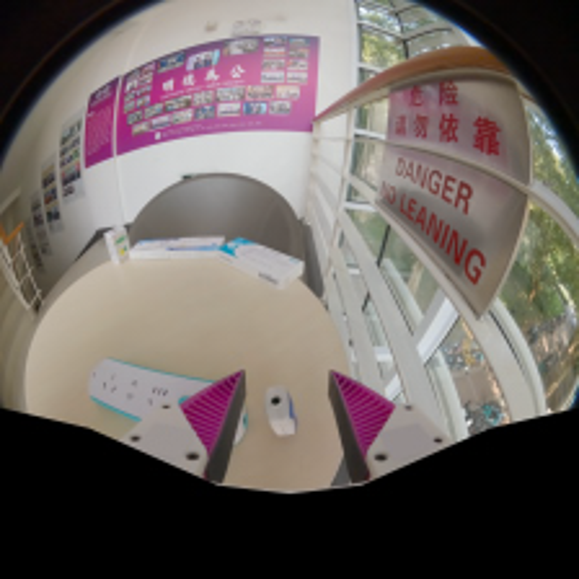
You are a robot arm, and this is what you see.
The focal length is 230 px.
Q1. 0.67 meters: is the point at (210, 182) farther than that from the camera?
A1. yes

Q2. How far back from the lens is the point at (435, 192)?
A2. ~26.4 centimeters

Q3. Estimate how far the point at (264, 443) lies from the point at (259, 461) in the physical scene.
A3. ~2.1 centimeters

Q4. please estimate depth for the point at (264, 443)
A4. ~17.7 centimeters

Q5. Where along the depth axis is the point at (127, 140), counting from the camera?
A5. ~156.5 centimeters

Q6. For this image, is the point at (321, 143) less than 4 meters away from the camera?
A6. yes

